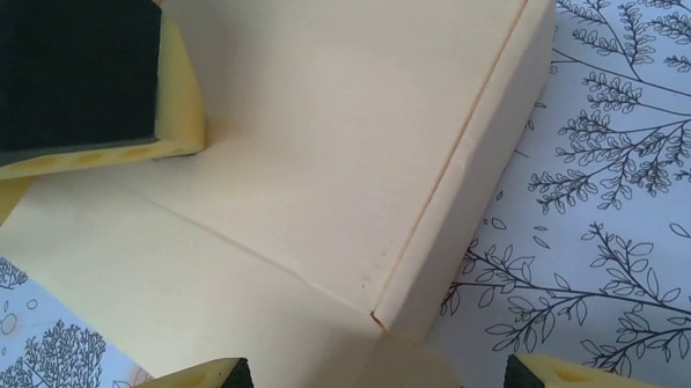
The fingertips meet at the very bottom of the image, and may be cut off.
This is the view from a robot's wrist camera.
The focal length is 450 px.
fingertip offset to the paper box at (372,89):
left by 0.1 cm / up by 4.7 cm / forward by 6.0 cm
